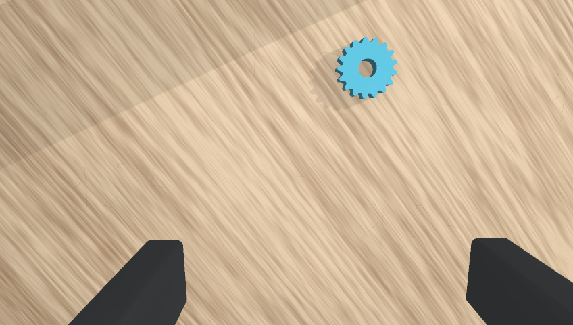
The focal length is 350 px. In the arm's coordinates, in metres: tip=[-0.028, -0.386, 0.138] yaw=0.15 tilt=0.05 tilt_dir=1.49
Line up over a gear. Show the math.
Gear: at (377, 62)
Spot straight below the gripper: (300, 168)
Offset right in the picture ~ 0.054 m
Offset up in the picture ~ 0.077 m
Picture right, in the arm's axes = (cos(yaw), sin(yaw)) = (cos(0.15), sin(0.15)) = (0.989, 0.149)
Picture up, in the arm's axes = (-sin(yaw), cos(yaw)) = (-0.149, 0.989)
Move = offset right * picture right + offset up * picture up = 0.054 * (0.989, 0.149) + 0.077 * (-0.149, 0.989) = (0.042, 0.084) m
Target = tip + move = (-0.028, -0.386) + (0.042, 0.084) = (0.014, -0.302) m
Length of the move = sqrt(0.042**2 + 0.084**2) = 0.094 m
Lined up to begin with (within 0.02 m)? 0.094 >= 0.02, so no
